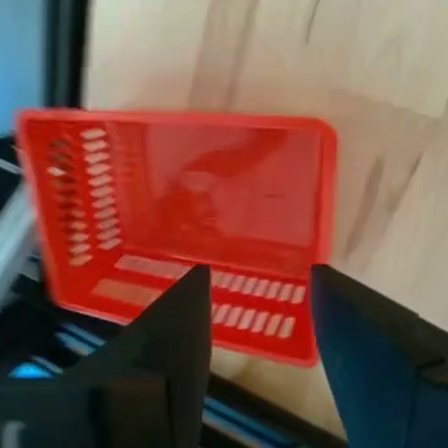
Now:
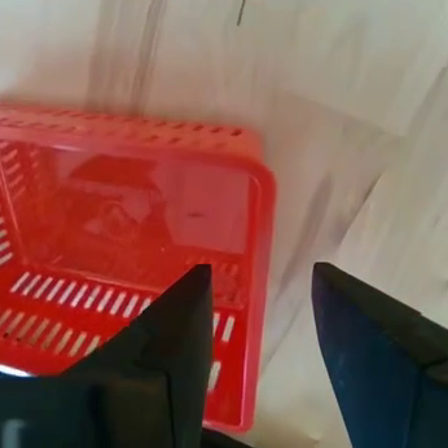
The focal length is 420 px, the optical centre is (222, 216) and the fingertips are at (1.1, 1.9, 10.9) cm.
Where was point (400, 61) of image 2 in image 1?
[433, 58]
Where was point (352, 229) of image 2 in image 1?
[404, 200]
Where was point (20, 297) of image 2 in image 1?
[124, 271]
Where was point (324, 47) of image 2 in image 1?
[373, 51]
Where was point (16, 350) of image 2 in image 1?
[126, 310]
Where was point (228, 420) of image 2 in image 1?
[298, 355]
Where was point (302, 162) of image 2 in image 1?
[360, 147]
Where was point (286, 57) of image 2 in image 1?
[344, 63]
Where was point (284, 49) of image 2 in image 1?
[342, 57]
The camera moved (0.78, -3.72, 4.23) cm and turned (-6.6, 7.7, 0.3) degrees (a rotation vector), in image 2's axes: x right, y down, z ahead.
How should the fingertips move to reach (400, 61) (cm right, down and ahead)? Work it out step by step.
Match in image 1: (433, 58)
Lens distortion: small
Without the rotation = (433, 58) rotated by (6.6, -7.7, -0.3) degrees = (374, 10)
Parallax in y = 10 − 61 = -51 px
Pixels from centre = 10 − 216 = -206 px
Depth = (focal length × move down − pixels from centre × move ahead) ÷ parallax = (420 × (-3.72) − (-206) × 4.23) ÷ (-51) = (-1562.4 − (-871.38)) ÷ (-51) = -691.02 ÷ (-51) = 13.5 cm
Right of the camera = (x − centre x) × depth ÷ focal length = (400 − 222) × 13.5 ÷ 420 = 5.7 cm
Down from the camera = (y − centre y) × depth ÷ focal length = (61 − 216) × 13.5 ÷ 420 = -5.0 cm
From the fingertips = (right, down, depth) − fingertips = (5.7, -5.0, 13.5) − (1.1, 1.9, 10.9) = (4.6, -6.9, 2.6) cm
Between the fingers? no
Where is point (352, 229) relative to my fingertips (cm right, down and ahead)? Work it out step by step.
Match in image 1: (404, 200)
Lens distortion: small
Without the rotation = (404, 200) rotated by (6.6, -7.7, -0.3) degrees = (342, 152)
Parallax in y = 152 − 229 = -77 px
Pixels from centre = 152 − 216 = -64 px
Depth = (focal length × move down − pixels from centre × move ahead) ÷ parallax = (420 × (-3.72) − (-64) × 4.23) ÷ (-77) = (-1562.4 − (-270.72)) ÷ (-77) = -1291.68 ÷ (-77) = 16.8 cm
Right of the camera = (x − centre x) × depth ÷ focal length = (352 − 222) × 16.8 ÷ 420 = 5.2 cm
Down from the camera = (y − centre y) × depth ÷ focal length = (229 − 216) × 16.8 ÷ 420 = 0.5 cm
From the fingertips = (right, down, depth) − fingertips = (5.2, 0.5, 16.8) − (1.1, 1.9, 10.9) = (4.1, -1.4, 5.9) cm
Between the fingers? no
